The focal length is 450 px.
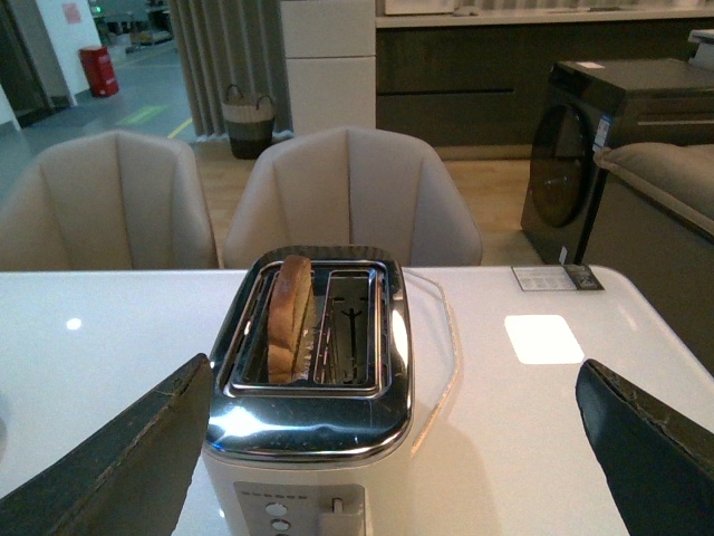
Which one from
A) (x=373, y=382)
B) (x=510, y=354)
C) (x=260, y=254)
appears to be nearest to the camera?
(x=373, y=382)

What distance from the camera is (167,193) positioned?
92.9 cm

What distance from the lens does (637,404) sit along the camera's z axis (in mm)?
82

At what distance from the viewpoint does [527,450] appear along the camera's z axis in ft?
1.584

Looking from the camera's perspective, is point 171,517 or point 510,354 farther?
point 510,354

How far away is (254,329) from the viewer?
36.5 cm

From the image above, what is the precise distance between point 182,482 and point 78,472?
2.5 cm

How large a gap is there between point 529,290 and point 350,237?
0.393m

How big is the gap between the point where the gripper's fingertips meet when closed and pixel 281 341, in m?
0.236

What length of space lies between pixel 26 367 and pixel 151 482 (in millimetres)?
675

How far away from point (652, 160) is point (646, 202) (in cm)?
13.2

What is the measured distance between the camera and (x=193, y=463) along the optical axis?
9.0 centimetres

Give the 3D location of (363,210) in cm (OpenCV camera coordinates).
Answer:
(1.2, -13.3, 93.9)

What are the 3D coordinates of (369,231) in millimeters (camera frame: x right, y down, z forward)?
(27, -88, 946)

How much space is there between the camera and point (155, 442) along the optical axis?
75mm

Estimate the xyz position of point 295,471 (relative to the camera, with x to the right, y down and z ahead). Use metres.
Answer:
(-0.039, 0.123, 0.275)

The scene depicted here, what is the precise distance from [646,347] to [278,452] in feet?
1.863

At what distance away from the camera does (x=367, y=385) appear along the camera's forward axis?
0.308 metres

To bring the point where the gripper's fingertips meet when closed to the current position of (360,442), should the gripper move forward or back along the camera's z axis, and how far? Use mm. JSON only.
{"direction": "forward", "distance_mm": 175}

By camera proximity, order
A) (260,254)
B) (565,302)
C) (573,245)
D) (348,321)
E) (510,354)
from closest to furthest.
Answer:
(348,321)
(510,354)
(565,302)
(260,254)
(573,245)

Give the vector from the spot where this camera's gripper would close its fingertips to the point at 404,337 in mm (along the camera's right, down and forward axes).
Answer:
(30, 29, 254)

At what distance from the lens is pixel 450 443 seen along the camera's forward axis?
491 mm

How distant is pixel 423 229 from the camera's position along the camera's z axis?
905 millimetres

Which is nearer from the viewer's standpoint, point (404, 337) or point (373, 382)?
point (373, 382)

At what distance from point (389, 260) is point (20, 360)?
0.544 metres

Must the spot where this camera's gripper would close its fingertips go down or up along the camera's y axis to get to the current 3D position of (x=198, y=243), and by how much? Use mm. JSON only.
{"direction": "up", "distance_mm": 81}

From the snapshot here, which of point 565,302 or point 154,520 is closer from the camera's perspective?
point 154,520
